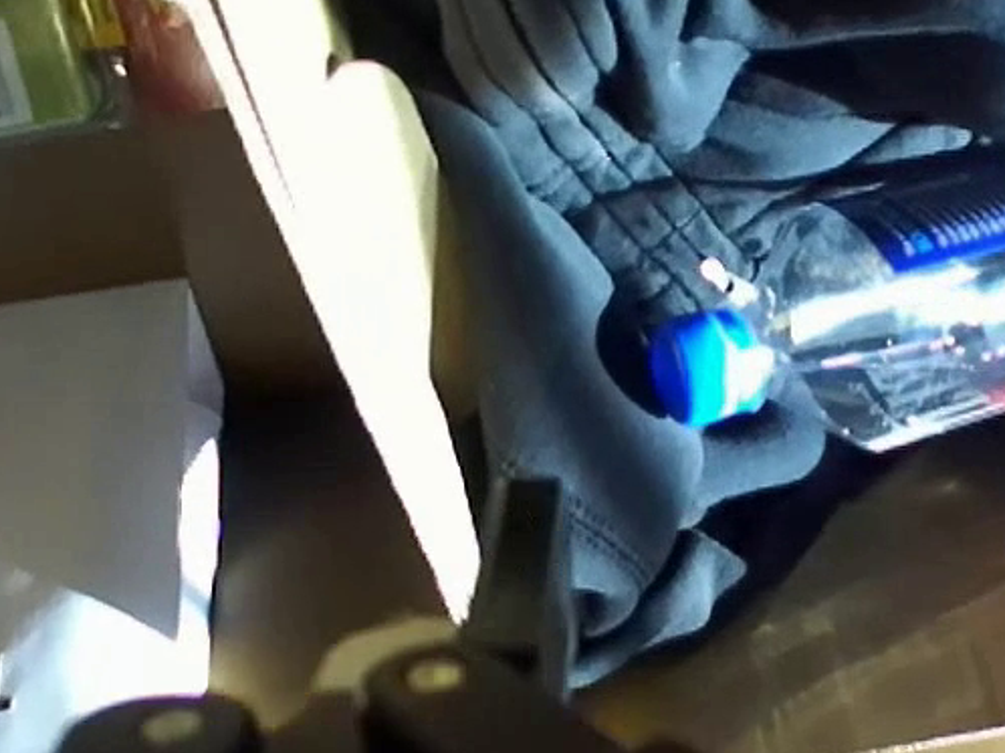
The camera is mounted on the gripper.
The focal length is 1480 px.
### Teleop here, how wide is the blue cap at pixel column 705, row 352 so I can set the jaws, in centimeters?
approximately 3.4 cm

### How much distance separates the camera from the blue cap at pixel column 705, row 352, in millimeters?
approximately 407 mm

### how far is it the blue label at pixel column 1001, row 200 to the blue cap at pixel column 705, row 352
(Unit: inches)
approximately 3.8 in

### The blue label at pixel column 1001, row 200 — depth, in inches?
approximately 16.7 in

